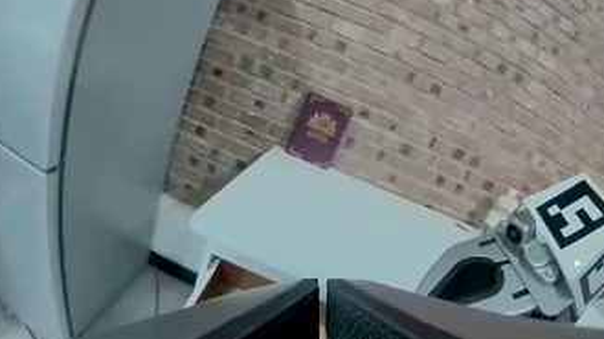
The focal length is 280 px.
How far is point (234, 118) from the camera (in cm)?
96.2
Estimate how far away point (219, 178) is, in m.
1.016
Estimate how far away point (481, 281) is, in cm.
22.2
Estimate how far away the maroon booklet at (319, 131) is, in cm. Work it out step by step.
Actual span ≈ 16.2 cm
Edges: (295, 121), (341, 140)
Span in pixels = √((341 - 295)² + (140 - 121)²) = 50 px
Depth = focal length · actual span / span in pixels = 280 · 16.2 / 50 = 90.7 cm
